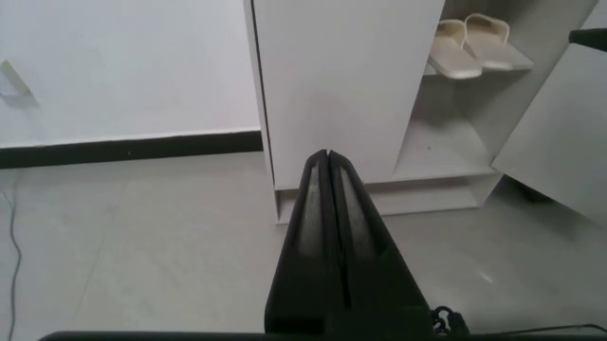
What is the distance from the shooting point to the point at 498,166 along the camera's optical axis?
59.5 centimetres

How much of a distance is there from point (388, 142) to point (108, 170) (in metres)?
0.684

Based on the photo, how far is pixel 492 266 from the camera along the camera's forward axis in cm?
62.4

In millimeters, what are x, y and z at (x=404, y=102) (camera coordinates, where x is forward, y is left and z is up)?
(463, -155, 108)

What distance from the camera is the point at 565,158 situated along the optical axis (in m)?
0.500

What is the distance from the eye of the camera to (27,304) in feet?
1.891

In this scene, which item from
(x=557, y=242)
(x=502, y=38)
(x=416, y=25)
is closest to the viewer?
(x=416, y=25)

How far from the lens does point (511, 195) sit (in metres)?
0.740

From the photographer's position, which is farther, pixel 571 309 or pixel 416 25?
pixel 571 309

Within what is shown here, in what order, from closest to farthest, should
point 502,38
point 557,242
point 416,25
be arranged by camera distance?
point 416,25 < point 502,38 < point 557,242

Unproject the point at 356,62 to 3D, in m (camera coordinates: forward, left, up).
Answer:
(0.406, -0.072, 0.148)

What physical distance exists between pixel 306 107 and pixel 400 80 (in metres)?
0.137

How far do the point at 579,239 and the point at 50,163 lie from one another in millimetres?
1248

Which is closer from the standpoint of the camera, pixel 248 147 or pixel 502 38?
pixel 502 38

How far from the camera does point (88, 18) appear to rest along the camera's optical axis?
1.855ft

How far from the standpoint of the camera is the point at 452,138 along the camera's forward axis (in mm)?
661

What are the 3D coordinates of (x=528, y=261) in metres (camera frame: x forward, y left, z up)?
(0.631, -0.470, -0.180)

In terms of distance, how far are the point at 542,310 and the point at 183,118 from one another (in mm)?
836

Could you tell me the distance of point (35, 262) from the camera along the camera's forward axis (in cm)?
62.9

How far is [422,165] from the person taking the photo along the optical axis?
61.7cm

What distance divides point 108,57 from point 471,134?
76.9cm

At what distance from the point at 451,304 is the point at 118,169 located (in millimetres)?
815
